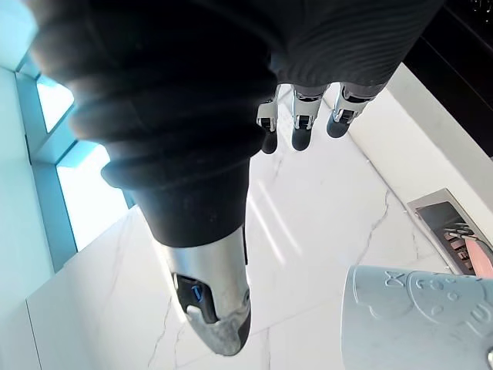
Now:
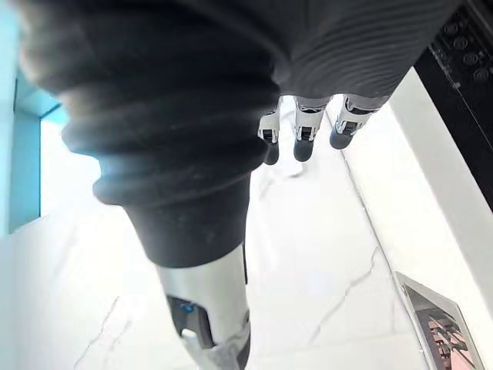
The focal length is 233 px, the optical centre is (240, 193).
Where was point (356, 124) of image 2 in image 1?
moved
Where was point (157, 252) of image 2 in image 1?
on the gripper
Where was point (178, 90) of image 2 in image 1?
on the gripper
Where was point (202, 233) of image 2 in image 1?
on the gripper
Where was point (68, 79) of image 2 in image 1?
on the gripper
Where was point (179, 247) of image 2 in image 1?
on the gripper
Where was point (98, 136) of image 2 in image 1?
on the gripper
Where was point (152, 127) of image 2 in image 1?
on the gripper
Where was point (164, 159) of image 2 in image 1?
on the gripper
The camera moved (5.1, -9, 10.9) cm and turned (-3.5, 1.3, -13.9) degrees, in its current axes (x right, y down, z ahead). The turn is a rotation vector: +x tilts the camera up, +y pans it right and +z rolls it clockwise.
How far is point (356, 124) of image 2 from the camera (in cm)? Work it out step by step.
In image 1: it moved, so can't triangulate
Estimated depth ≈ 13.5 cm
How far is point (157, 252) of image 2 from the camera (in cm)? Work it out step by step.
In image 1: it moves with the camera, so can't triangulate
Estimated depth ≈ 6.9 cm
